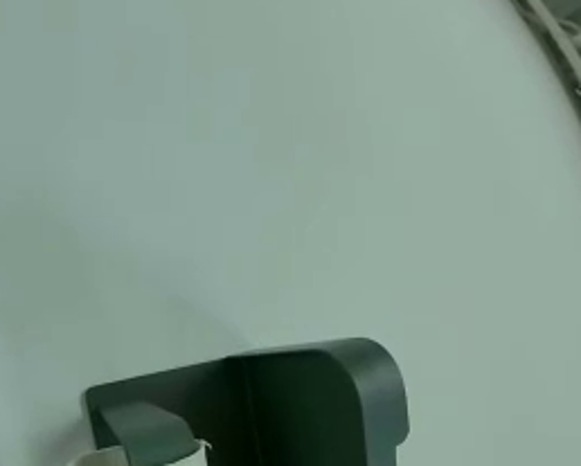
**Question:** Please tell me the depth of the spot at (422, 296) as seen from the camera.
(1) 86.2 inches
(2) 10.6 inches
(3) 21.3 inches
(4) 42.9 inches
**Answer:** 2

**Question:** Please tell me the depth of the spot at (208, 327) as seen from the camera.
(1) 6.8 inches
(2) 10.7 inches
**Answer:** 1

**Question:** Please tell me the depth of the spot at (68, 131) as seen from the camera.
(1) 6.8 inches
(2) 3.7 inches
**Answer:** 1

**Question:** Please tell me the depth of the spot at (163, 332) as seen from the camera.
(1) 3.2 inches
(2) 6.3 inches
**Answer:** 2

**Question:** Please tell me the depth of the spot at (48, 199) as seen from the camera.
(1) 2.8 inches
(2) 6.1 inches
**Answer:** 2

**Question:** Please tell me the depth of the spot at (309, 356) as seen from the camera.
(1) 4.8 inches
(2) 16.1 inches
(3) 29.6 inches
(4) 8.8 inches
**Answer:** 1

